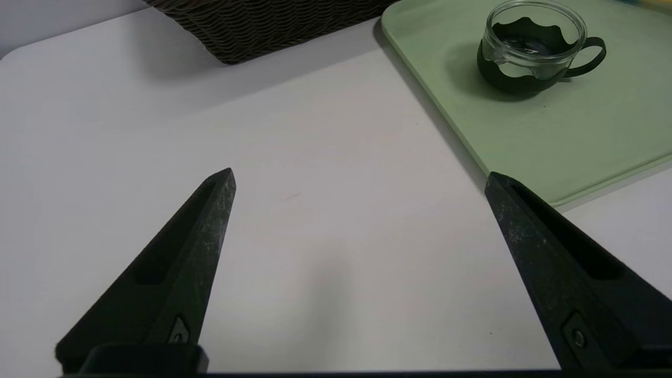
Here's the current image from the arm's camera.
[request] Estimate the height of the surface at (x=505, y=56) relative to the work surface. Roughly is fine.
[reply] 2 in
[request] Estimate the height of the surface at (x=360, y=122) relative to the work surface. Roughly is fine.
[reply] 0 in
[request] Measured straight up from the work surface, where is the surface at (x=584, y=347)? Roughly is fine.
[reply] 6 in
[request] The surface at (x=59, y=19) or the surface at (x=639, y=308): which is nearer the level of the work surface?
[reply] the surface at (x=59, y=19)
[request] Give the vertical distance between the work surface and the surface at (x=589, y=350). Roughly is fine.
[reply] 6 in
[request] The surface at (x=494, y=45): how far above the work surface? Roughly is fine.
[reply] 2 in
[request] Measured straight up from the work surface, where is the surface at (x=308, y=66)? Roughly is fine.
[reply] 0 in
